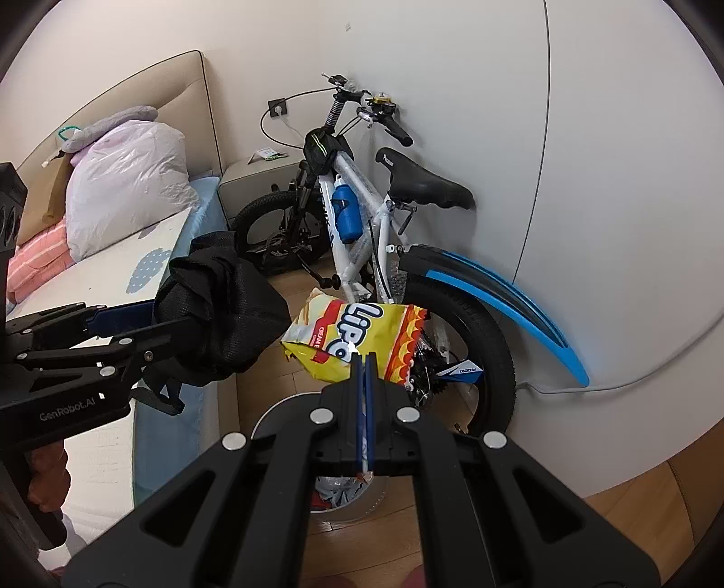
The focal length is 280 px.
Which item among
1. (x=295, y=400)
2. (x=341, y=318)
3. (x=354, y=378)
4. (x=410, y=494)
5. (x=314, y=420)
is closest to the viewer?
(x=314, y=420)

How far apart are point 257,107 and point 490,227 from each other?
4.000 feet

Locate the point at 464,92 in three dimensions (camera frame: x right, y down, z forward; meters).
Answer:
(0.173, -0.333, 0.356)

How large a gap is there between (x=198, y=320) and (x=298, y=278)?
1.07 m

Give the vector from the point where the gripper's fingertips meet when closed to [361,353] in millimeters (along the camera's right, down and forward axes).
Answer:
(-1, -6, 3)

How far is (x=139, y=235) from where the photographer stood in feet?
2.00

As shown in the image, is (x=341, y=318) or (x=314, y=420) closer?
(x=314, y=420)

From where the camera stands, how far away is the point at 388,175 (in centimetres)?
78.2

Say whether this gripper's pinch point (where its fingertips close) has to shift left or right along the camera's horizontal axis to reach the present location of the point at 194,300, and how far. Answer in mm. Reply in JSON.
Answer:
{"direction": "left", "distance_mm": 94}

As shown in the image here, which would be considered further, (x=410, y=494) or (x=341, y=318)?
(x=410, y=494)

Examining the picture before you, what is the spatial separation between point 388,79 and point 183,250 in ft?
2.15

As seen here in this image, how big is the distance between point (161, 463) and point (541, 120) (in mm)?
637

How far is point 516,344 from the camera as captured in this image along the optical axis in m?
0.44

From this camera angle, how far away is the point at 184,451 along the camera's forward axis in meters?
0.29

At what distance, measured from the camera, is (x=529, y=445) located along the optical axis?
438 mm

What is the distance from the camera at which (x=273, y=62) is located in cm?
93.2

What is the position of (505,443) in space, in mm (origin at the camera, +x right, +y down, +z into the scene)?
(40, 43, 62)

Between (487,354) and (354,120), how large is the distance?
0.80m

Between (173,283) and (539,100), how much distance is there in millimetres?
423

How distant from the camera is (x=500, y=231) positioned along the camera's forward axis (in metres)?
0.41

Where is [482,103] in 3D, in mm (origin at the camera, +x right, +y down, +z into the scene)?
(190, -295, 335)

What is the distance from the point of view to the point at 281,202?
90.5 centimetres

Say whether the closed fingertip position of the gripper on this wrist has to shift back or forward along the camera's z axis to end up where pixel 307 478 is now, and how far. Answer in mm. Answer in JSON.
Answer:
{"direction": "back", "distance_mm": 74}

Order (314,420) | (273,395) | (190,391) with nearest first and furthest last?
(314,420)
(190,391)
(273,395)

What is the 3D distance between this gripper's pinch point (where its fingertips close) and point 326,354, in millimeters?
20

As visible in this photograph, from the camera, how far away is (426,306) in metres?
0.52
